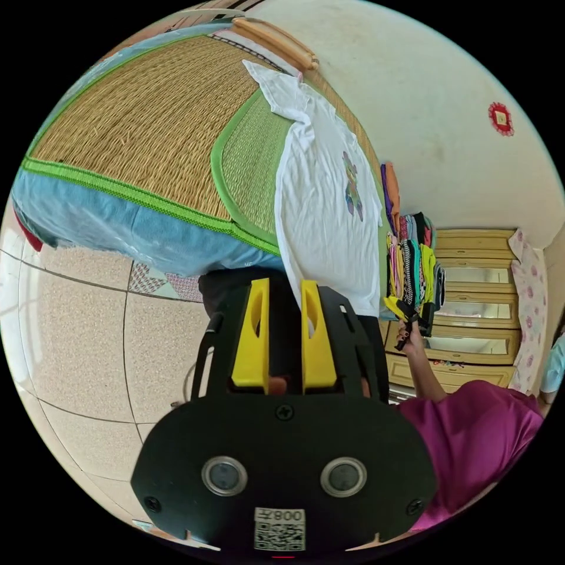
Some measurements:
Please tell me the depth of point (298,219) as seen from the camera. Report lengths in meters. Around 0.280 meters
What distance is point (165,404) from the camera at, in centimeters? Around 60.3 centimeters
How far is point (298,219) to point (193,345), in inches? Around 30.3 inches
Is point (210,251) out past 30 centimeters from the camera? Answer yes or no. No
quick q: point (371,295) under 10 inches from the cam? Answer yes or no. No
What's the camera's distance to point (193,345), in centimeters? Around 72.3 centimeters
